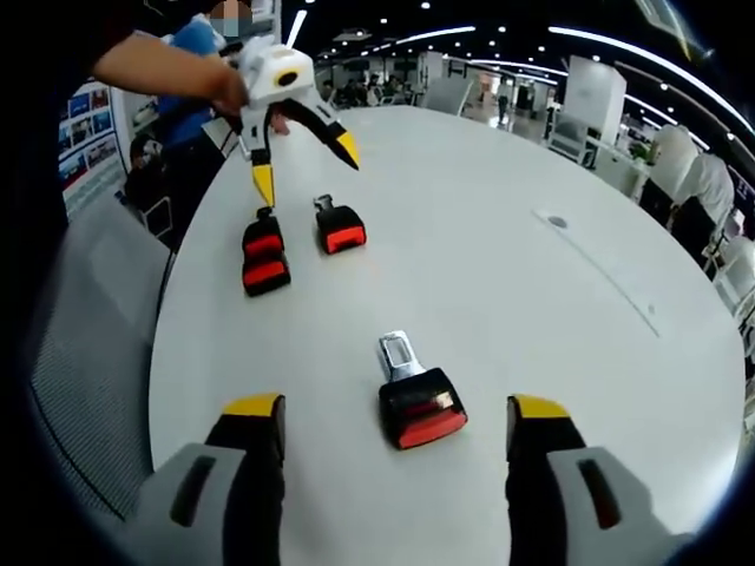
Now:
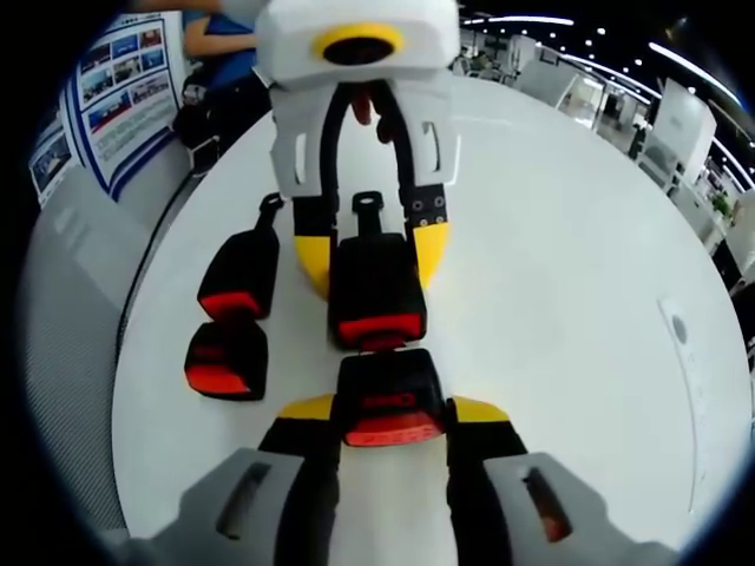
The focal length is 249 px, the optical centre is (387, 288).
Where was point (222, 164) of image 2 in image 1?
[206, 202]
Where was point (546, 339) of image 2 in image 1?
[436, 232]
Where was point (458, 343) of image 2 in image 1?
[385, 241]
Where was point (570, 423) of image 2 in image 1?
[465, 262]
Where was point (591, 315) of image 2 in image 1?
[467, 220]
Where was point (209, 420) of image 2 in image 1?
[253, 311]
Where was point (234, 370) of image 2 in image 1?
[276, 262]
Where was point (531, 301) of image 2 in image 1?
[423, 220]
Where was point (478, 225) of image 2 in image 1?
[388, 197]
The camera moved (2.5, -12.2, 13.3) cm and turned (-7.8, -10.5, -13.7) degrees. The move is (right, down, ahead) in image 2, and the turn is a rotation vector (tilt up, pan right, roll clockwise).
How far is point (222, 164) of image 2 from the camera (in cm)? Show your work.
In image 1: (206, 202)
Lens distortion: too large to triangulate
Depth ≈ 32.6 cm
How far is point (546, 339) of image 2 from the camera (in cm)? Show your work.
In image 1: (436, 232)
Lens distortion: too large to triangulate
Depth ≈ 14.4 cm
